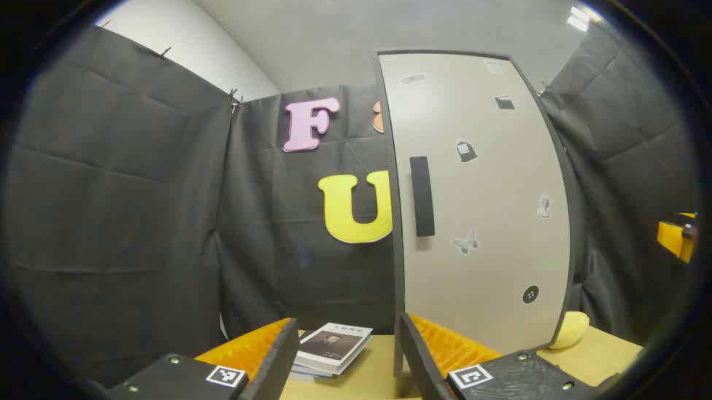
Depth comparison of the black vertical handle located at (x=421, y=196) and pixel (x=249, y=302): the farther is pixel (x=249, y=302).
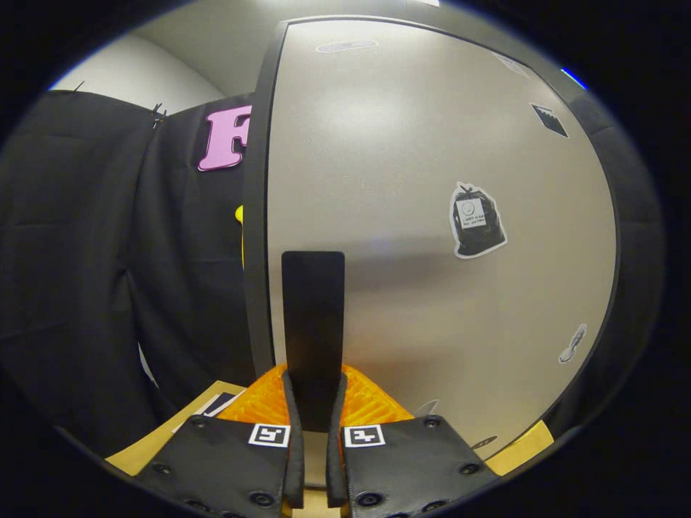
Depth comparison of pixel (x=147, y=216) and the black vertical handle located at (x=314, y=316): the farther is pixel (x=147, y=216).
